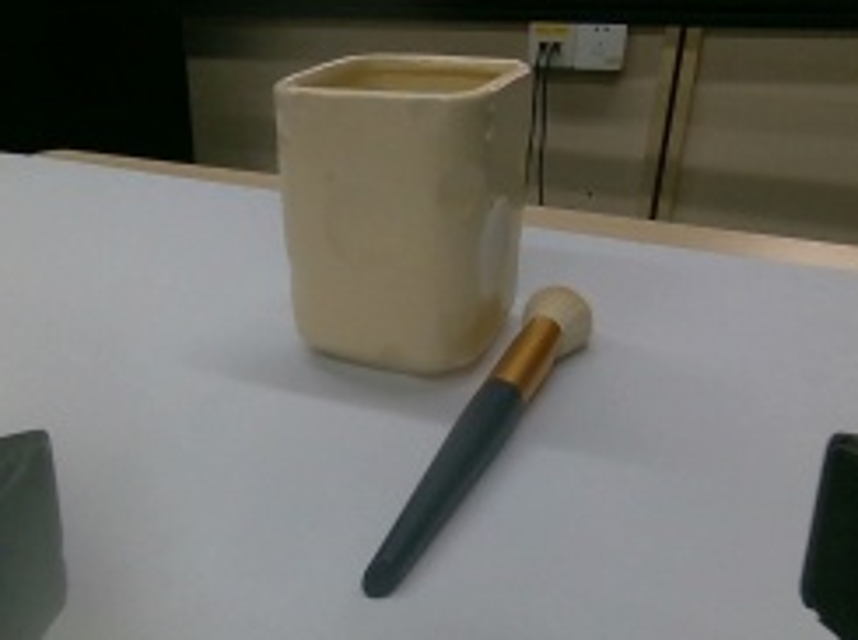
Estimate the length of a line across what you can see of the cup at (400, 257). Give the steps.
Physical size ≈ 13.3 cm
Opposite edges: (400, 57), (400, 368)
Size in pixels = 368 - 57 = 311 px
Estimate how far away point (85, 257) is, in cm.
43.9
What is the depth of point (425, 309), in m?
0.28
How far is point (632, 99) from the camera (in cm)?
138.1
